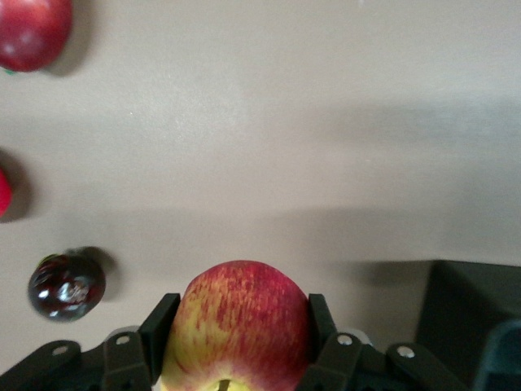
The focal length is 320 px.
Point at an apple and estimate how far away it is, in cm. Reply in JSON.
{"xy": [239, 337], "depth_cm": 11.6}
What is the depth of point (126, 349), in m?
0.11
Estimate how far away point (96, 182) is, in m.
0.30
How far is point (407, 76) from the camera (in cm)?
25.3
